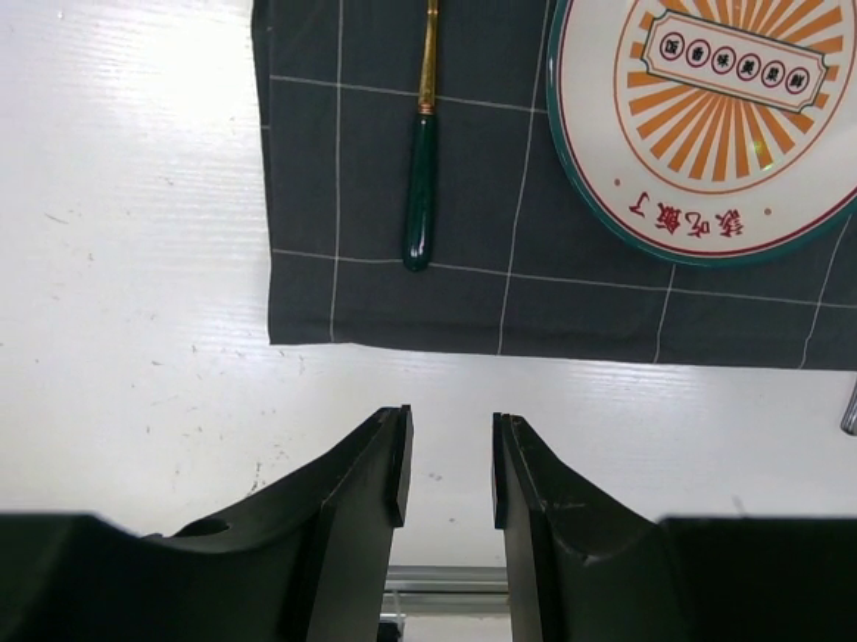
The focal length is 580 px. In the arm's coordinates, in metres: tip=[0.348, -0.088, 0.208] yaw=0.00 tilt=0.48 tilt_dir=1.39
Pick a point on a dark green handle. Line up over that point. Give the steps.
Dark green handle: pixel (420, 209)
Going straight down, the gripper lands at: (432, 253)
Error right in the picture ≈ -0.006 m
Error up in the picture ≈ 0.024 m
Picture right, in the arm's axes = (cos(yaw), sin(yaw)) = (cos(0.00), sin(0.00)) = (1.000, 0.000)
Picture up, in the arm's axes = (-sin(yaw), cos(yaw)) = (0.000, 1.000)
Move = error right · picture right + error up · picture up = -0.006 · (1.000, 0.000) + 0.024 · (0.000, 1.000) = (-0.006, 0.024) m
Target = tip + move = (0.348, -0.088) + (-0.006, 0.024) = (0.342, -0.064) m
Length of the move = √((-0.006)² + 0.024²) = 0.025 m
Already lined up (within 0.02 m)? 0.025 ≥ 0.02, so no
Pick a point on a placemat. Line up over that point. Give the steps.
Placemat: pixel (527, 279)
Going straight down, the gripper lands at: (432, 253)
Error right in the picture ≈ 0.055 m
Error up in the picture ≈ -0.017 m
Picture right, in the arm's axes = (cos(yaw), sin(yaw)) = (cos(0.00), sin(0.00)) = (1.000, 0.000)
Picture up, in the arm's axes = (-sin(yaw), cos(yaw)) = (0.000, 1.000)
Move = error right · picture right + error up · picture up = 0.055 · (1.000, 0.000) + (-0.017) · (0.000, 1.000) = (0.055, -0.017) m
Target = tip + move = (0.348, -0.088) + (0.055, -0.017) = (0.403, -0.105) m
Length of the move = √(0.055² + (-0.017)²) = 0.058 m
Already lined up (within 0.02 m)? 0.058 ≥ 0.02, so no
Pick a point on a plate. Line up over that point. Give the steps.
Plate: pixel (725, 128)
Going straight down, the gripper lands at: (432, 253)
Error right in the picture ≈ 0.157 m
Error up in the picture ≈ 0.065 m
Picture right, in the arm's axes = (cos(yaw), sin(yaw)) = (cos(0.00), sin(0.00)) = (1.000, 0.000)
Picture up, in the arm's axes = (-sin(yaw), cos(yaw)) = (0.000, 1.000)
Move = error right · picture right + error up · picture up = 0.157 · (1.000, 0.000) + 0.065 · (0.000, 1.000) = (0.157, 0.065) m
Target = tip + move = (0.348, -0.088) + (0.157, 0.065) = (0.505, -0.023) m
Length of the move = √(0.157² + 0.065²) = 0.170 m
Already lined up (within 0.02 m)? 0.170 ≥ 0.02, so no
